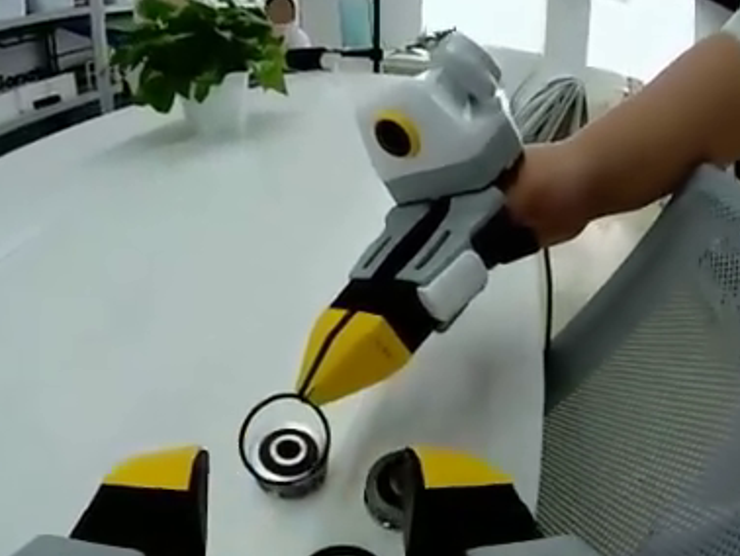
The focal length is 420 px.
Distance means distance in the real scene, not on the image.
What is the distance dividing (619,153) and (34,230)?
0.63 m

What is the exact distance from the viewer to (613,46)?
3981 mm

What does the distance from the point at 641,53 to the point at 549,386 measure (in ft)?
18.60

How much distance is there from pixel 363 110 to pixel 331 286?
17.8 cm

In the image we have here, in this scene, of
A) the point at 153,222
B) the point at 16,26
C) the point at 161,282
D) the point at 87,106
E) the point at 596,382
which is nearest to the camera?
the point at 596,382

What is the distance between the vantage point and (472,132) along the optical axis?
0.19 metres

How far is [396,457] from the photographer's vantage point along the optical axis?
0.670 ft

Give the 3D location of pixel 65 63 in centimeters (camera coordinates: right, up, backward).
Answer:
(-200.1, 144.2, -194.2)

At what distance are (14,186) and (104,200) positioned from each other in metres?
0.29

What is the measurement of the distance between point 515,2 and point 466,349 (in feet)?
18.00

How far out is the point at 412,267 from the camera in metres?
0.19

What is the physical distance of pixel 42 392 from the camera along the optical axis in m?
0.22

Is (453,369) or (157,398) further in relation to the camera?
(453,369)

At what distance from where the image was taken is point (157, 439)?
21.3 centimetres

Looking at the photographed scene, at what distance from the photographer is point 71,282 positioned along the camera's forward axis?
0.33 metres

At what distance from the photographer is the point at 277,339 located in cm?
29.8

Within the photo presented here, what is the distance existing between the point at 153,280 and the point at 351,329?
251mm

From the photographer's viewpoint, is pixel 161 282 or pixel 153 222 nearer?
pixel 161 282

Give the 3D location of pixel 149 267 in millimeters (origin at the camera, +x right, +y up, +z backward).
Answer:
(-213, 9, -362)

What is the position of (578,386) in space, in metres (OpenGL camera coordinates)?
(0.159, -0.082, -0.278)

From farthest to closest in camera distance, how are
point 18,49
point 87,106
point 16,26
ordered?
point 87,106, point 18,49, point 16,26

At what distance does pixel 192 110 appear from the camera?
2.410ft

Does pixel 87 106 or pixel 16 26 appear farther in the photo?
pixel 87 106
